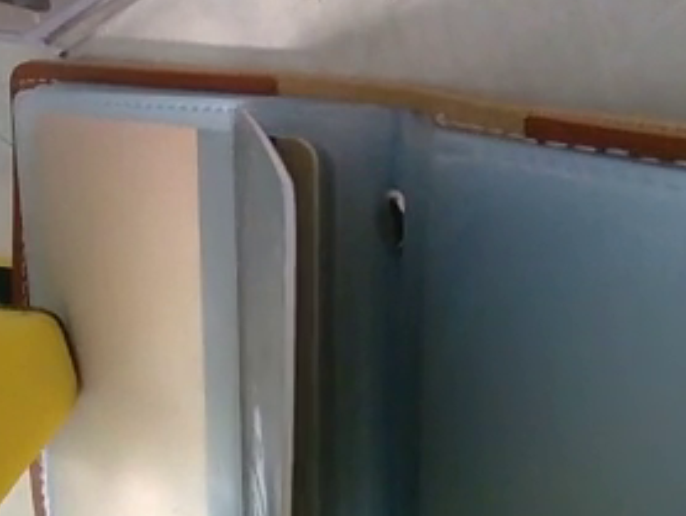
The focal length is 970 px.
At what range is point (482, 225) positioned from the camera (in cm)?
10.1

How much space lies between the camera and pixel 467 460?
0.108 metres

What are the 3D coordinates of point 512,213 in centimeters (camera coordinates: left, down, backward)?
(-1.7, -0.4, -9.9)

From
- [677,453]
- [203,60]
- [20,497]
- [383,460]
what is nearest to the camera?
[677,453]

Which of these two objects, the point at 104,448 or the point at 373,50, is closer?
the point at 373,50

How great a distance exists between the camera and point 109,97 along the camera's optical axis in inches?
5.09

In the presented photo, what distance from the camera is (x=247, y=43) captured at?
0.126 m

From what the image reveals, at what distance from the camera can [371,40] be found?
0.370 feet

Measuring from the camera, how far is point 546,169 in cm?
9.5

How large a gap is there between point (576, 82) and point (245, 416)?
55 mm

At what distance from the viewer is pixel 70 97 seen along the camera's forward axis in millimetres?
136

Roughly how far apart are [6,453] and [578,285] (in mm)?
83

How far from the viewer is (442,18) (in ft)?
0.346

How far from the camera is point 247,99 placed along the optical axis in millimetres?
115

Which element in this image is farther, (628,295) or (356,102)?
(356,102)

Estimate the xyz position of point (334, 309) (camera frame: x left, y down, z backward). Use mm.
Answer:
(1, 6, -107)

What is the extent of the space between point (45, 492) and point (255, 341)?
0.076 metres

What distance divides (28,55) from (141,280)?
0.182 feet

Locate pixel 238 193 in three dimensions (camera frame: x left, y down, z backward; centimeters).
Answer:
(1.2, -0.8, -11.4)

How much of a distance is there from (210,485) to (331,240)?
1.69 inches

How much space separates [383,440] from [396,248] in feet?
0.072

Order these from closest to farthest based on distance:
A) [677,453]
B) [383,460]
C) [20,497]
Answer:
[677,453] → [383,460] → [20,497]

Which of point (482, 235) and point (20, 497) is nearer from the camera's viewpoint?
point (482, 235)
